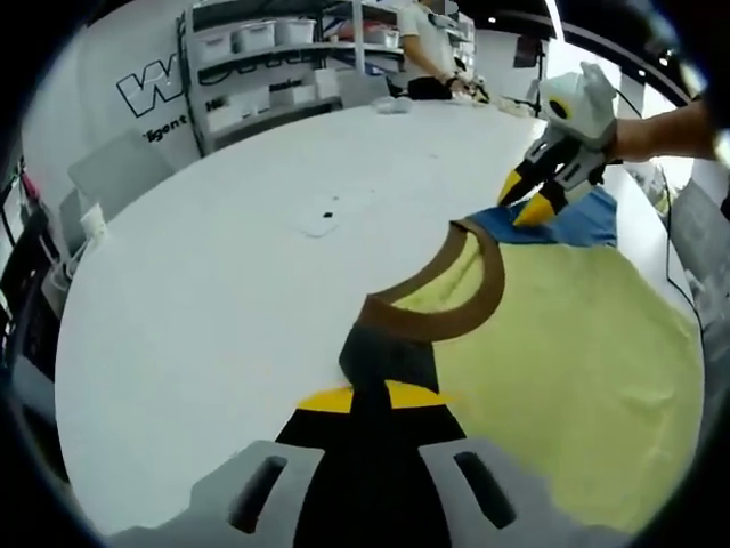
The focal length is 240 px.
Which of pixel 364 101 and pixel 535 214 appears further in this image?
pixel 364 101

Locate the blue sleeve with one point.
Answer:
(576,224)

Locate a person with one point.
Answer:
(427, 50)

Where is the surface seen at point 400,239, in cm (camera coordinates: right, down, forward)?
(2.7, -3.0, 20.8)

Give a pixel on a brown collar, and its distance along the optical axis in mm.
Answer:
[479, 303], 154 mm

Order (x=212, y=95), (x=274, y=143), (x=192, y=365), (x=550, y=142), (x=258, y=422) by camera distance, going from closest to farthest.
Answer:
(x=258, y=422), (x=192, y=365), (x=550, y=142), (x=274, y=143), (x=212, y=95)

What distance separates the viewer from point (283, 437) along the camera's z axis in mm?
60

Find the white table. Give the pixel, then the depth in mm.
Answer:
(227, 297), 170 mm

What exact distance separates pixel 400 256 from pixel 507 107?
1537 millimetres

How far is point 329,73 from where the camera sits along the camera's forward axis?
1603mm

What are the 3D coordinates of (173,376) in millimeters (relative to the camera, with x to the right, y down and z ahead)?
(-141, 74, 120)

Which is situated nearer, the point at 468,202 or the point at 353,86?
the point at 468,202

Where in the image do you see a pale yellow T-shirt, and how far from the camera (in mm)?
(570, 343), 123 mm

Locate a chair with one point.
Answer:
(115,171)

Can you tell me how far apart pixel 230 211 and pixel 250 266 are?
12.5 centimetres

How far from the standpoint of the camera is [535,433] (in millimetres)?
89

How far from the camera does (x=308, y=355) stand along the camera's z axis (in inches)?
5.41

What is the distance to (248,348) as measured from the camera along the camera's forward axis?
0.460 ft

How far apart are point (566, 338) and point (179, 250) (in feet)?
1.256

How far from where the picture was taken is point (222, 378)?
12.4 centimetres

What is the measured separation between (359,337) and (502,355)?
8.8 centimetres

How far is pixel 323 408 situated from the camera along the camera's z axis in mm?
81

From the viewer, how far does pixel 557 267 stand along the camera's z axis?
0.172m
